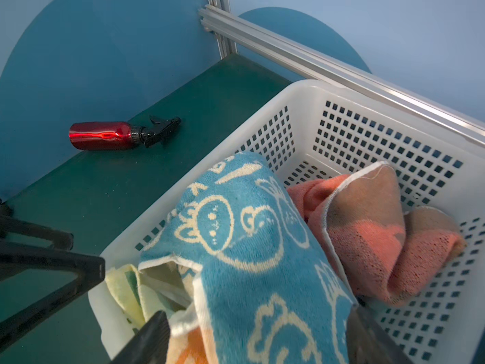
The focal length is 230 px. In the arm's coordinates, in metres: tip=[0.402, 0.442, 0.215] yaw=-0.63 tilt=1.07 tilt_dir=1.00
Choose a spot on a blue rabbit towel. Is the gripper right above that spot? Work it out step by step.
Blue rabbit towel: pixel (238, 250)
Spot straight below the gripper: (254, 335)
Offset right in the picture ≈ -0.009 m
Offset up in the picture ≈ 0.046 m
Picture right, in the arm's axes = (cos(yaw), sin(yaw)) = (cos(-0.63), sin(-0.63)) = (0.808, -0.589)
Picture up, in the arm's axes = (-sin(yaw), cos(yaw)) = (0.589, 0.808)
Move = offset right · picture right + offset up · picture up = -0.009 · (0.808, -0.589) + 0.046 · (0.589, 0.808) = (0.020, 0.042) m
Goal = tip + move = (0.402, 0.442) + (0.020, 0.042) = (0.422, 0.484) m
Length of the move = √(0.020² + 0.042²) = 0.047 m
Lined up (within 0.02 m)? 0.047 ≥ 0.02, so no
